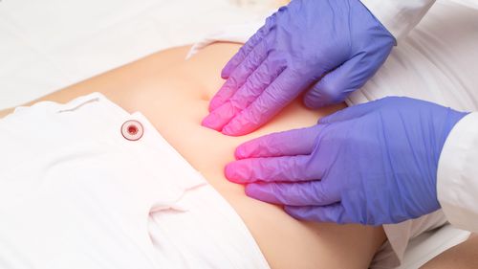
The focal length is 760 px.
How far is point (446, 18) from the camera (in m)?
0.741
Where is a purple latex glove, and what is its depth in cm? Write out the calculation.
Pixel: (352, 163)
Endpoints: (228, 178), (442, 147)
Span in the image = √((442 − 228)² + (178 − 147)²) = 216 px
Physical span ≈ 18.0 cm
Depth = focal length × physical span / span in the image = 760 × 18.0 / 216 = 63.3 cm
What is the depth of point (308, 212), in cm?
63.6
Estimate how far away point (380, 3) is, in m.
0.707
